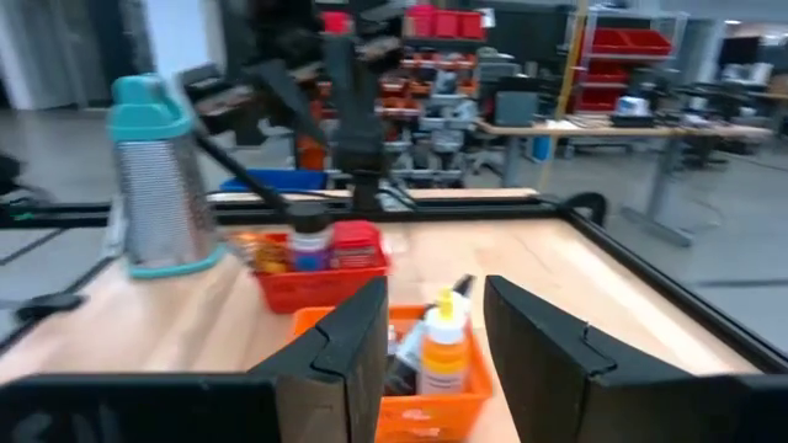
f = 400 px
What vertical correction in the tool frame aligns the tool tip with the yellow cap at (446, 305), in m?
0.098 metres down
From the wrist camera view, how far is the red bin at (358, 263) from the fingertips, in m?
~0.340 metres
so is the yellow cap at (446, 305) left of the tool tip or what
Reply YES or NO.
NO
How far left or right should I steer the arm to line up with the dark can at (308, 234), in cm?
10.9 centimetres to the left
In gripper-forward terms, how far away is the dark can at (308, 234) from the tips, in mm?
~308 millimetres
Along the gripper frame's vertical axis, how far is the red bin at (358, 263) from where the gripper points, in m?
0.142 metres down
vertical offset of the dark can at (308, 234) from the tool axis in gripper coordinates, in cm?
10.8 centimetres down
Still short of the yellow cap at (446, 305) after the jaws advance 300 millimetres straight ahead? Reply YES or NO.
NO
